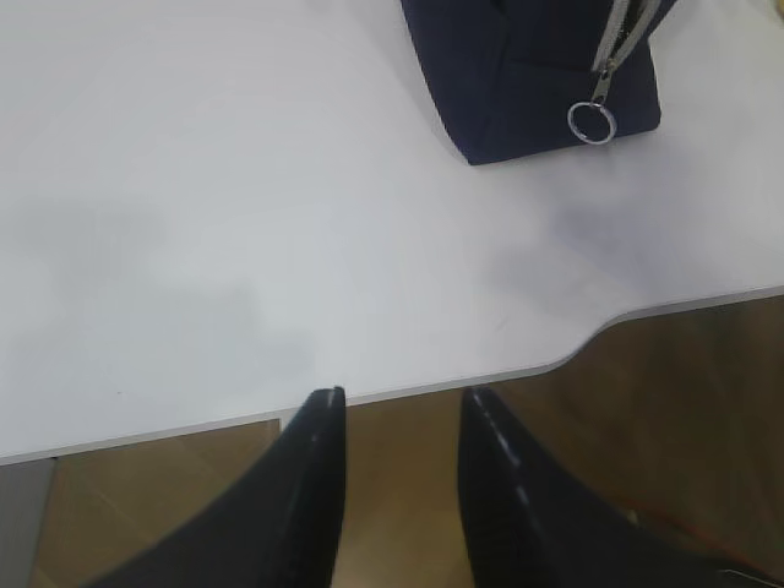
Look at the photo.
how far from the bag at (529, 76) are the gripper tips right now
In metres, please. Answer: 0.284
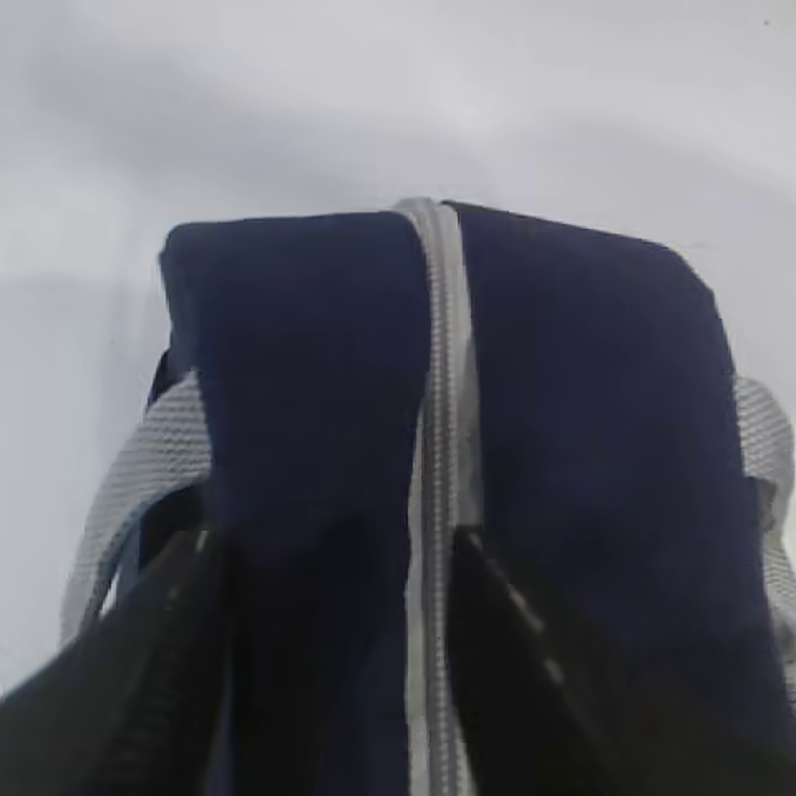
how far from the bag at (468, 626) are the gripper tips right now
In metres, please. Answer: 0.021
